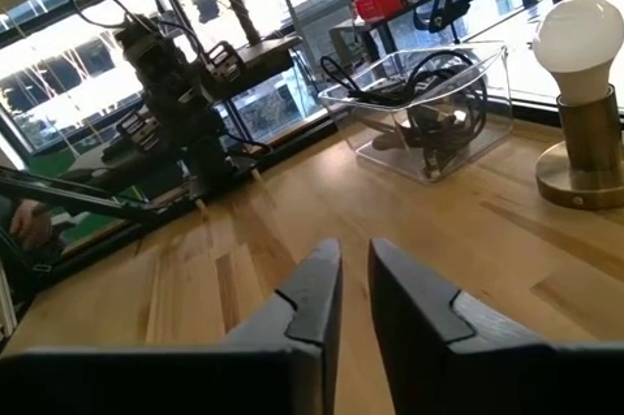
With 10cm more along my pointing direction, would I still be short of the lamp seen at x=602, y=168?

yes

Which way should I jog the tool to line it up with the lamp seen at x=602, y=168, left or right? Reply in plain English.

right

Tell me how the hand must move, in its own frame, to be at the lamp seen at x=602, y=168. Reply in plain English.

Go 21.7cm to the right, 5.2cm down and 22.5cm forward.

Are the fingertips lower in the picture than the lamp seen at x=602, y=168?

Yes.

